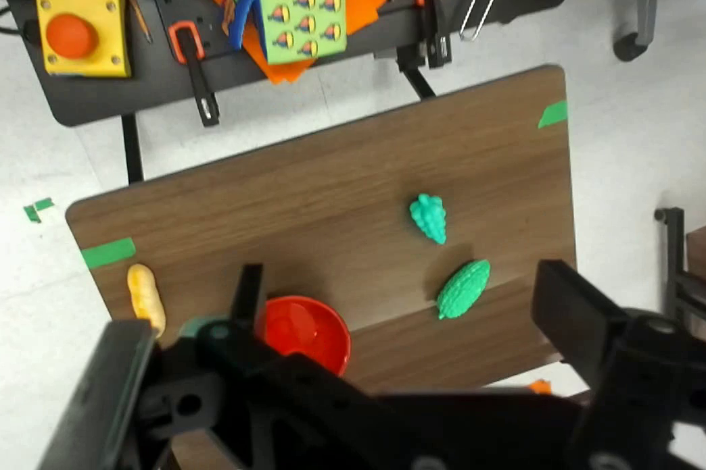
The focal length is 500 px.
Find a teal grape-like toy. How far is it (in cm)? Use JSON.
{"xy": [428, 219], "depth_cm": 61.3}
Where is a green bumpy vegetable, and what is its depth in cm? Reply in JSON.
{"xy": [463, 290], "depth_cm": 68.1}
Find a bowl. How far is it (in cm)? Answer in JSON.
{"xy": [332, 333], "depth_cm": 65.8}
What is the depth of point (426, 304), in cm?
70.0
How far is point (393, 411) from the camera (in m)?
0.082
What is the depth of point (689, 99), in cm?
143.7
